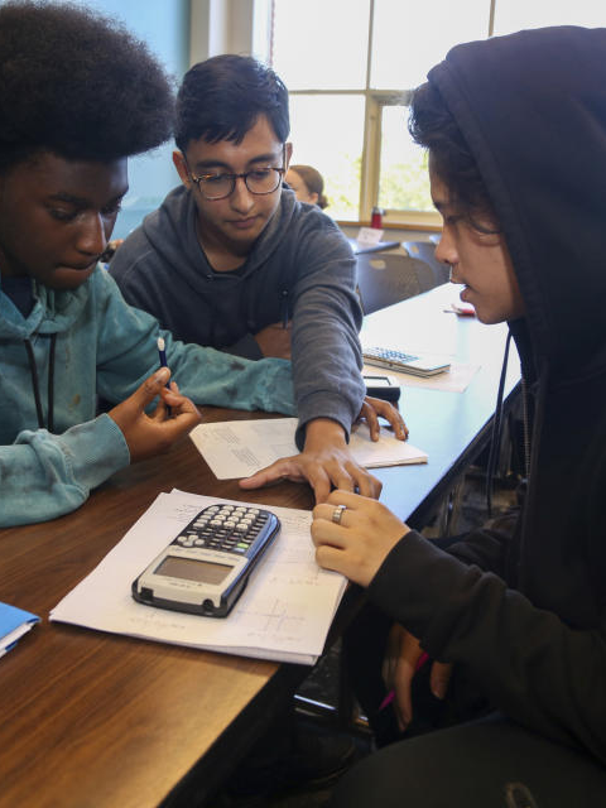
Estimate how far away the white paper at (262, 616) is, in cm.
76.3
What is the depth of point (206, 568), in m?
0.79
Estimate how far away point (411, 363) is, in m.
1.84
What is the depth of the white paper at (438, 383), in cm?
177.1
